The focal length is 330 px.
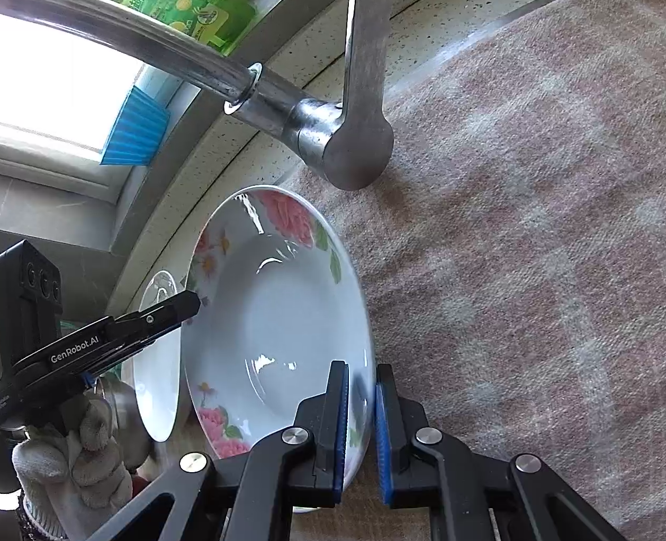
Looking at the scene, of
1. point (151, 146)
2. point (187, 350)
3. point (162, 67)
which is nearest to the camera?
point (162, 67)

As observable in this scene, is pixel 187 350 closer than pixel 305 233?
No

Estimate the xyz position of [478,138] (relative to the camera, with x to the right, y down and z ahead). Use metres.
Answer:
(0.069, -0.065, 0.139)

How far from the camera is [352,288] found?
12.0cm

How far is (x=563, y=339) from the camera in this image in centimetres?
10.1

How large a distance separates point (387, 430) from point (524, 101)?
15.7 centimetres

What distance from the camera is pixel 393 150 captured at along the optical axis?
17.3cm

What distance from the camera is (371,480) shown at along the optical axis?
14.3 cm

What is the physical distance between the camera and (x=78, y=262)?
460 millimetres

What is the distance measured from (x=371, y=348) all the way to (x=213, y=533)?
0.250ft

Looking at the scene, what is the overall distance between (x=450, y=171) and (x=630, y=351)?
0.116 m

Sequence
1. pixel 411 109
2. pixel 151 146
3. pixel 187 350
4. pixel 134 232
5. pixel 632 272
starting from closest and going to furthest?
pixel 632 272 < pixel 411 109 < pixel 187 350 < pixel 151 146 < pixel 134 232

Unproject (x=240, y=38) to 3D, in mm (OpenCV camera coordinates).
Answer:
(-95, -228, 252)

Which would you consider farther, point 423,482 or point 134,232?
point 134,232

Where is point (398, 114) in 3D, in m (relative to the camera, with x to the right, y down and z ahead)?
(0.037, -0.092, 0.174)

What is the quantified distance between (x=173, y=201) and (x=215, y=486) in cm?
42.0

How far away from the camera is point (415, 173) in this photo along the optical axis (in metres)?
0.161

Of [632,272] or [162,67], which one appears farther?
[162,67]

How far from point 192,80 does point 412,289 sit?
6.28 inches

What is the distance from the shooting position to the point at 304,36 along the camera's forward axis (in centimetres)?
25.1

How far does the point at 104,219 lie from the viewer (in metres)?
0.486

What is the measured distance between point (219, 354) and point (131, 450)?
267mm

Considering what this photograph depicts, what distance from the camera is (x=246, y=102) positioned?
0.525 feet
